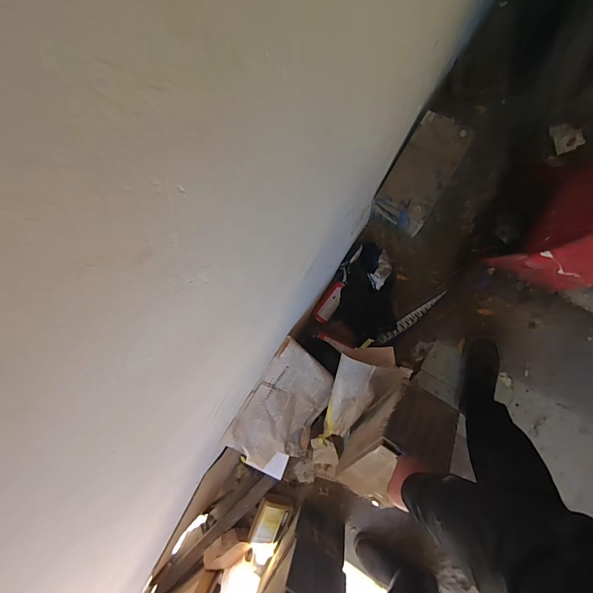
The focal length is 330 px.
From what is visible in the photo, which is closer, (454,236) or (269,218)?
(269,218)

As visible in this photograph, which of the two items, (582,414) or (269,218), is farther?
(582,414)

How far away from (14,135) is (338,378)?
98.1 centimetres

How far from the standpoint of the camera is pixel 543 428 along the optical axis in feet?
3.539

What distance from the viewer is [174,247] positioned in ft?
0.782

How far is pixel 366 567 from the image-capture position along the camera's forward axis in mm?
1086

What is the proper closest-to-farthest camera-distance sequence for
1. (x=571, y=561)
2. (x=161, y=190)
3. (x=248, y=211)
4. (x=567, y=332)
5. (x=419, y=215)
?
(x=161, y=190)
(x=571, y=561)
(x=248, y=211)
(x=419, y=215)
(x=567, y=332)

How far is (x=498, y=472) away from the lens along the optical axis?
720 millimetres

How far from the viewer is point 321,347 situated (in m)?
1.109

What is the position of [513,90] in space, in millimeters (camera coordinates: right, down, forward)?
(720, -682, 1100)

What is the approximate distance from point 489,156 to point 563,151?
21.5 cm

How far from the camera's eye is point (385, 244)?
1195 millimetres

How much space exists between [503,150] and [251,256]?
1.053m

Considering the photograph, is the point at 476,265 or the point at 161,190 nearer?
the point at 161,190

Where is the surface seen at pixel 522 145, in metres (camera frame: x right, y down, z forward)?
(0.767, -0.514, 1.130)

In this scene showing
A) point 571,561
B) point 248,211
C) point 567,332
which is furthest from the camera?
point 567,332

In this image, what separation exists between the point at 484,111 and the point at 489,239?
1.546 feet

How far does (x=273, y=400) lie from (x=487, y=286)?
2.618 ft

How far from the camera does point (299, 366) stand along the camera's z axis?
0.994m

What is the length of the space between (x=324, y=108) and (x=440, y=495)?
686 millimetres

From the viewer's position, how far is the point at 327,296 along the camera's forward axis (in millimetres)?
1153

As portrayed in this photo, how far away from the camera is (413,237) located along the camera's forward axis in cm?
116.1

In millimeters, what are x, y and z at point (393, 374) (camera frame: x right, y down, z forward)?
(314, 252, 1077)
